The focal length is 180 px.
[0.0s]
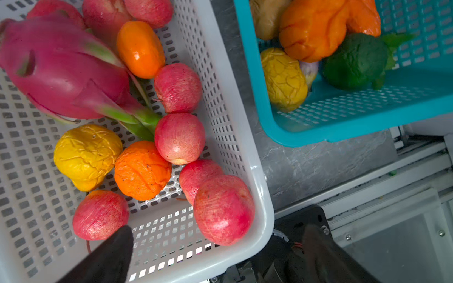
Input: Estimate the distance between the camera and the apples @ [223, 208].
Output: 0.163 meters
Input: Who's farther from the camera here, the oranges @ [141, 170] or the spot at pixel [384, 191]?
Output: the spot at pixel [384, 191]
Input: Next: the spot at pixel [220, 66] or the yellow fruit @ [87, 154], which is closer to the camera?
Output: the spot at pixel [220, 66]
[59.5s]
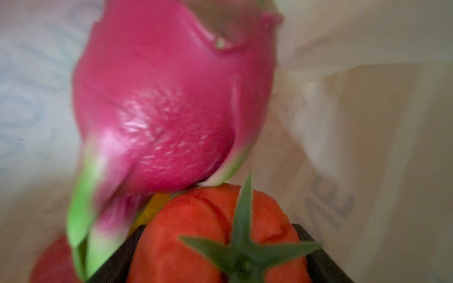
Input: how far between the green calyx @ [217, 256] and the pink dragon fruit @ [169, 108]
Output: 0.046 meters
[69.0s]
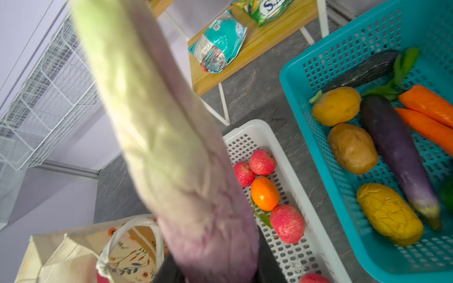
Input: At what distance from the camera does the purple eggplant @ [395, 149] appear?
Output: 0.300 meters
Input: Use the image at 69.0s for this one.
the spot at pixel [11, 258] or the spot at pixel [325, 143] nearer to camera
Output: the spot at pixel [325, 143]
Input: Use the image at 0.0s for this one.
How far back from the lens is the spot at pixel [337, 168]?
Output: 0.303 meters
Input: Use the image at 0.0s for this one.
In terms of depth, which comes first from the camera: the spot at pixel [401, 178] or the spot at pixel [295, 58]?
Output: the spot at pixel [295, 58]
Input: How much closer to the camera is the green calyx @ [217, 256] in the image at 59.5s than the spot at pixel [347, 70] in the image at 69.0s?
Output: 0.329 meters
